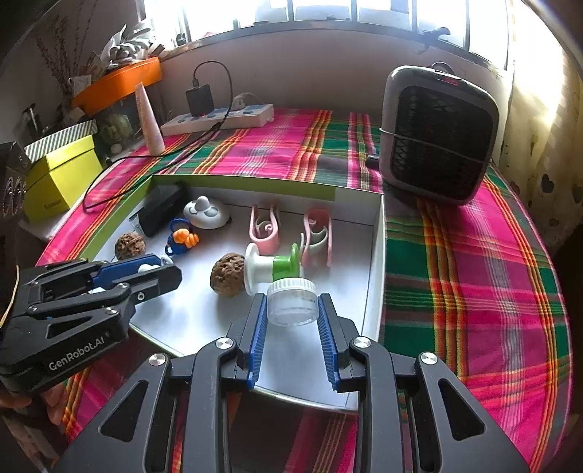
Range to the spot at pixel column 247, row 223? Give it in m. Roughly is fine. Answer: Roughly 0.19 metres.
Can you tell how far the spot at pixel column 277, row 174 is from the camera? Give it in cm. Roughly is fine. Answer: The depth is 25 centimetres.
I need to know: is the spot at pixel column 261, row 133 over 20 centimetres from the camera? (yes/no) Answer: yes
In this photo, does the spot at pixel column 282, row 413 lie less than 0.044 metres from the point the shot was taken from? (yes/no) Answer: no
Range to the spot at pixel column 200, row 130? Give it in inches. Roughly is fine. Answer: I'd say 15 inches.
